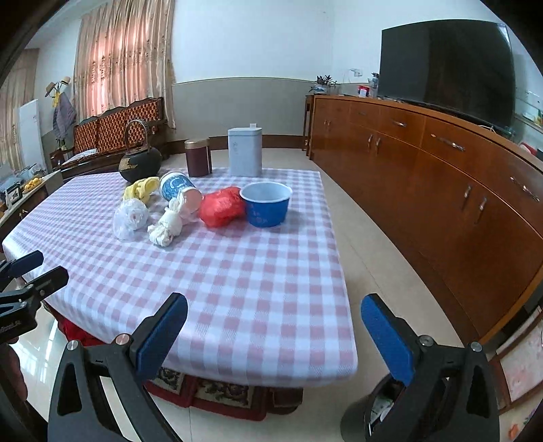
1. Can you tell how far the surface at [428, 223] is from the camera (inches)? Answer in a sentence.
The surface at [428, 223] sits 30.1 inches from the camera.
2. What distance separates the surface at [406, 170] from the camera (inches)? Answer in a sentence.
The range from the camera to the surface at [406, 170] is 34.1 inches.
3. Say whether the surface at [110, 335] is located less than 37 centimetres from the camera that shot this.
yes
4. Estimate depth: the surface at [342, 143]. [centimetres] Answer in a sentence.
The surface at [342, 143] is at a depth of 148.6 centimetres.
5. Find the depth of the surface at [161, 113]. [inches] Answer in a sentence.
Seen from the camera, the surface at [161, 113] lies at a depth of 77.3 inches.
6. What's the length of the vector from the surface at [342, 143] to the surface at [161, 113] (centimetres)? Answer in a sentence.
The actual distance between the surface at [342, 143] and the surface at [161, 113] is close to 212.6 centimetres.
